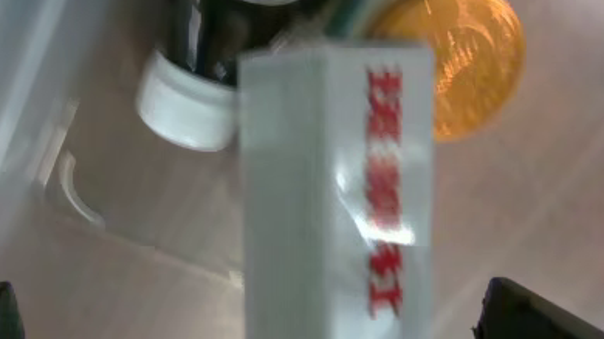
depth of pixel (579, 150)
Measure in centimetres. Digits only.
21.1
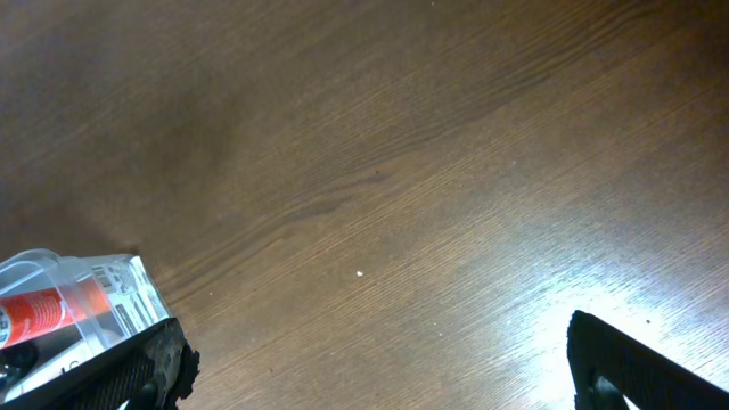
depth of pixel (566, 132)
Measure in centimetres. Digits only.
31.7
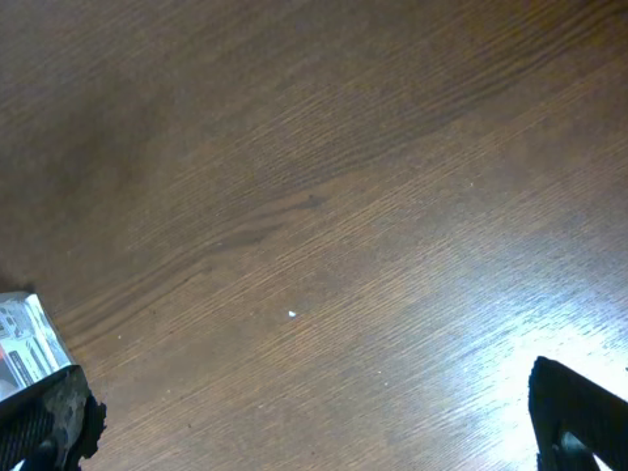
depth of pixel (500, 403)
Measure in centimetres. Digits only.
31.9
